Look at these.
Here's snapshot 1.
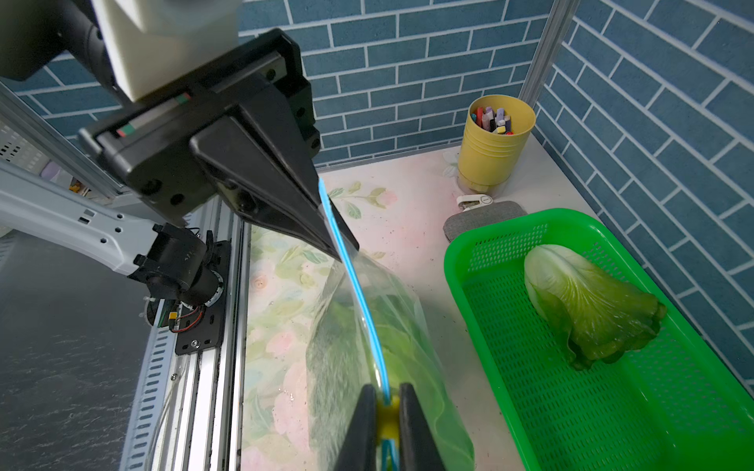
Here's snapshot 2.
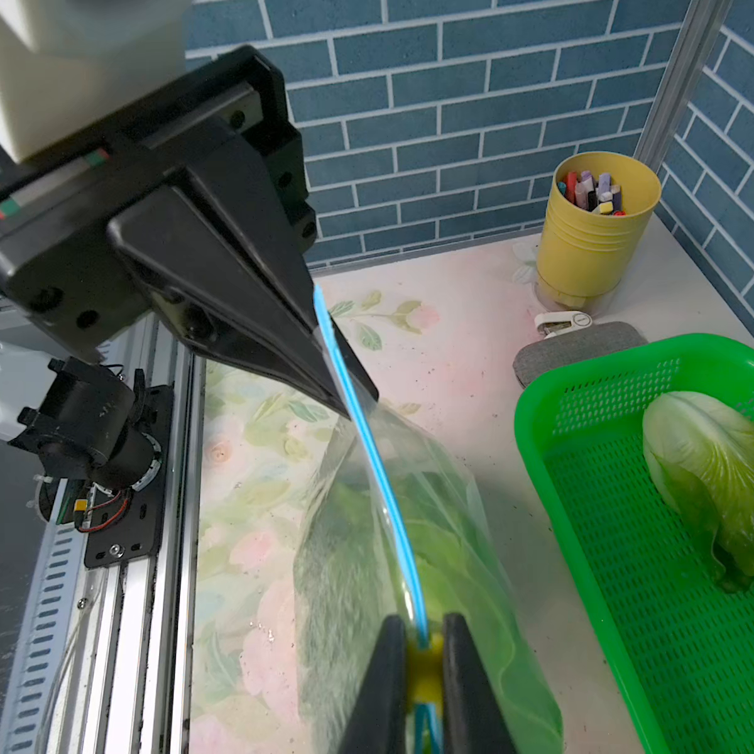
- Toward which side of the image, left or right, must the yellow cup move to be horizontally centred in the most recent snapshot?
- Left.
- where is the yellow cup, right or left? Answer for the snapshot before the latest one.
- Right.
